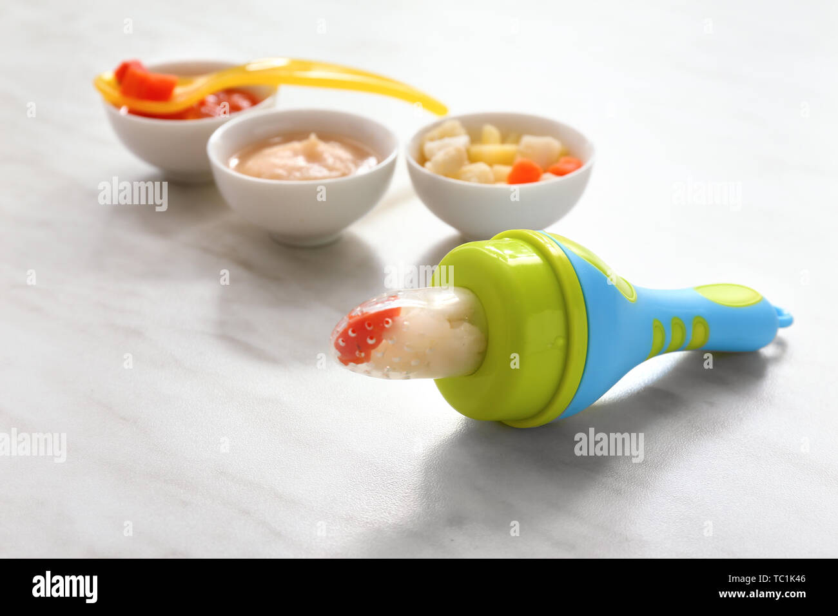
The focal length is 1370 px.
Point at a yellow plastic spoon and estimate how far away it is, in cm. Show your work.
Position in the image: (267, 78)
Endpoints: (98, 88), (438, 100)
Size in the image = sqrt((438 - 98)^2 + (100 - 88)^2) = 340 px
True size: about 14.5 cm
Distance from the camera = focal length * true size / size in the image = 1370 * 14.5 / 340 = 58.4 cm
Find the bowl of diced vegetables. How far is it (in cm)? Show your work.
Position in the image: (499, 171)
Endpoints: (409, 171), (590, 171)
Size in the image = 590 - 409 = 181 px
True size: about 7.1 cm
Distance from the camera = focal length * true size / size in the image = 1370 * 7.1 / 181 = 53.7 cm
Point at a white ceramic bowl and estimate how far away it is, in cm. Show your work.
Position in the image: (302, 198)
Endpoints: (212, 171), (391, 178)
Size in the image = sqrt((391 - 212)^2 + (178 - 171)^2) = 179 px
True size: about 7.0 cm
Distance from the camera = focal length * true size / size in the image = 1370 * 7.0 / 179 = 53.6 cm
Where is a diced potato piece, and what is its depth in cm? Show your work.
Position in the image: (444, 144)
Endpoints: (422, 151), (470, 137)
Size in the image = sqrt((470 - 422)^2 + (151 - 137)^2) = 50 px
True size: about 2.0 cm
Distance from the camera = focal length * true size / size in the image = 1370 * 2.0 / 50 = 54.8 cm
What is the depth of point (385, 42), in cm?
76.3
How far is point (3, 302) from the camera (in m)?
0.512
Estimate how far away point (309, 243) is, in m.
0.550
